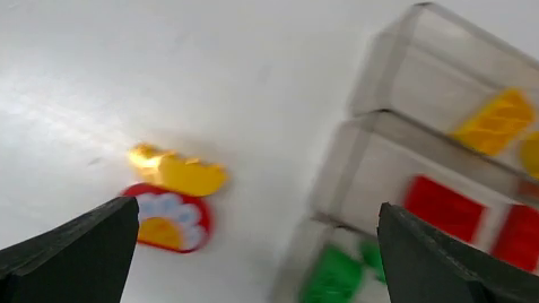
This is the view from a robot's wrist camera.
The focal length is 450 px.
If a scanner swept across the photo starting from its left edge, which would it reach first, the green brick at <335, 282> or the yellow lego at <507, 113>?
the green brick

If this photo were printed on thin paper and held up to a light, would the green brick at <335, 282> look to the left or right of the red lego at <440, 206> when seen from the front?
left

Does the yellow lego at <507, 113> appear somewhere other than right of the photo's centre?
no

Which of the yellow lego at <507, 113> or the red lego at <440, 206> has the larger y coordinate if y increases upward in the image?
the yellow lego

